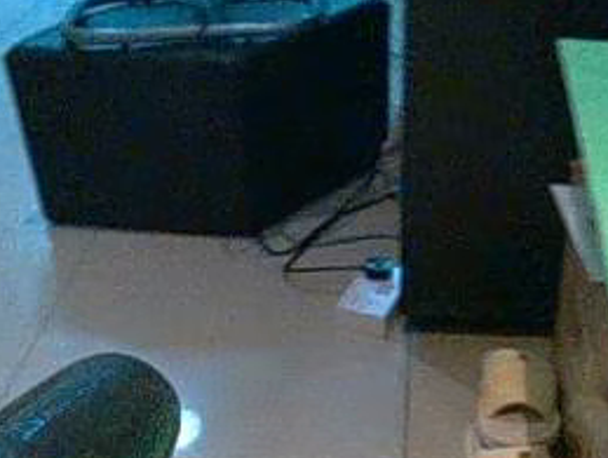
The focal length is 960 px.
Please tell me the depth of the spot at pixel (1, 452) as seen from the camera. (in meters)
0.079 meters.

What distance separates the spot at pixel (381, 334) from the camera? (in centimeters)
130.5 centimeters.

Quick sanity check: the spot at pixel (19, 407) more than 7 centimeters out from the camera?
Yes.

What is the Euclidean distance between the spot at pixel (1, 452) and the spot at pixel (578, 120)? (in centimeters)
58.0 centimeters.

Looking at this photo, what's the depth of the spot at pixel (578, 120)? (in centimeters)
61.5 centimeters.

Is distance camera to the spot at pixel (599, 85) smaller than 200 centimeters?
Yes.

